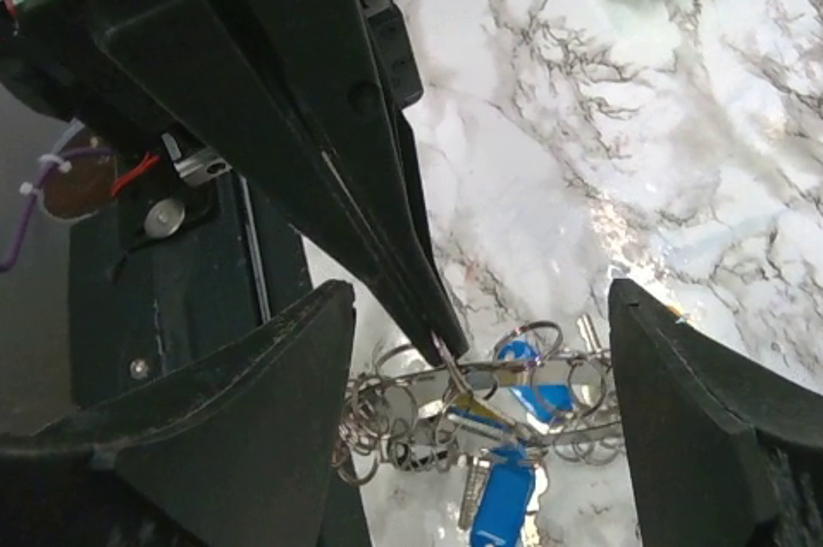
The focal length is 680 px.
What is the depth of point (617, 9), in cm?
44.3
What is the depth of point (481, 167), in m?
0.41
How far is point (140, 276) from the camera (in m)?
0.43
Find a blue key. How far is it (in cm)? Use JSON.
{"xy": [510, 485], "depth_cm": 31.6}
